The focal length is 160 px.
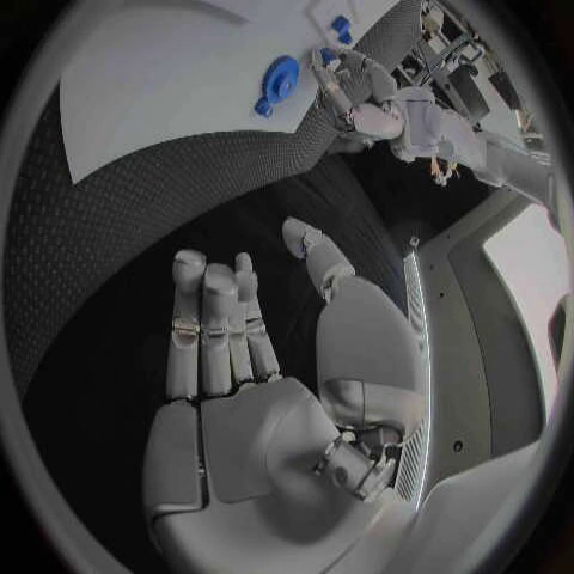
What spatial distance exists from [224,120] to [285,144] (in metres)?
0.213

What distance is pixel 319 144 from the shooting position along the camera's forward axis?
48.4cm

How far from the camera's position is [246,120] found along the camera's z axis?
0.593 feet

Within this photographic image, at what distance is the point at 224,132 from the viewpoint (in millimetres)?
171

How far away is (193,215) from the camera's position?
256 millimetres

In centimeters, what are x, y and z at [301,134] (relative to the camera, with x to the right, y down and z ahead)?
(4.7, -30.9, 33.7)

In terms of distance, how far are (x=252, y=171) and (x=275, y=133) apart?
0.274 ft

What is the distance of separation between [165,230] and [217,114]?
0.539 ft

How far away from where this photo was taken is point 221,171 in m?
0.234

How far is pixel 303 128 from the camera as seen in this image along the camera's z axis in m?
0.318

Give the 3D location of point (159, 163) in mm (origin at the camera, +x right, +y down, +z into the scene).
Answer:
(-140, -111, 127)

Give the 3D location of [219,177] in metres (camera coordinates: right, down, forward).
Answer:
(-0.110, -0.150, 0.239)

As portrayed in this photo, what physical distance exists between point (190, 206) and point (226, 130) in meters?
0.117

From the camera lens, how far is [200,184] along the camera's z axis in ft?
0.702

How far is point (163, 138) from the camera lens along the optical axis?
0.108 metres

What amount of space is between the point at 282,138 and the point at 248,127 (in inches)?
5.17

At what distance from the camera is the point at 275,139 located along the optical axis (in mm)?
279
